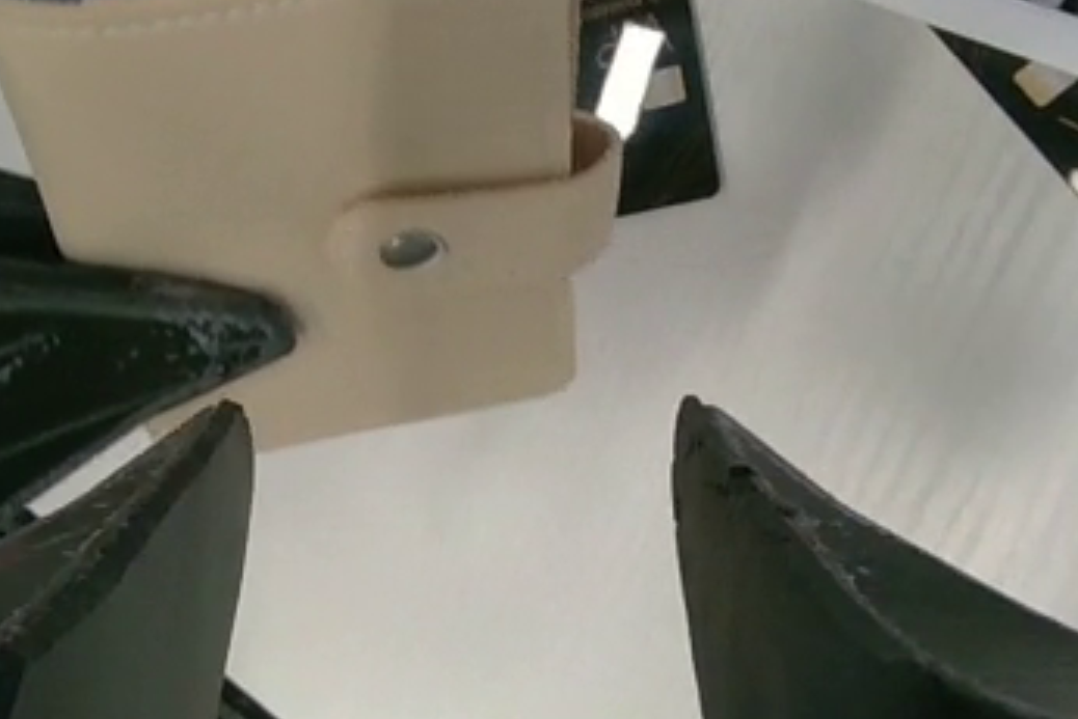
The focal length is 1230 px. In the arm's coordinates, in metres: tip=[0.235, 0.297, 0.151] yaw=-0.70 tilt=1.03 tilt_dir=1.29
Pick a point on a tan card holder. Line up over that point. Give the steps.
Tan card holder: pixel (310, 101)
Where the gripper would land: (823, 378)
Error right in the image ≈ -0.026 m
Error up in the image ≈ 0.042 m
Image right, in the arm's axes = (cos(yaw), sin(yaw)) = (cos(-0.70), sin(-0.70)) = (0.765, -0.644)
Image up, in the arm's axes = (-sin(yaw), cos(yaw)) = (0.644, 0.765)
Move = error right × image right + error up × image up = -0.026 × (0.765, -0.644) + 0.042 × (0.644, 0.765) = (0.007, 0.049) m
New position = tip + move = (0.235, 0.297) + (0.007, 0.049) = (0.242, 0.346) m
Distance to move = √(0.007² + 0.049²) = 0.049 m
Lined up before the move (within 0.02 m)? 0.049 ≥ 0.02, so no
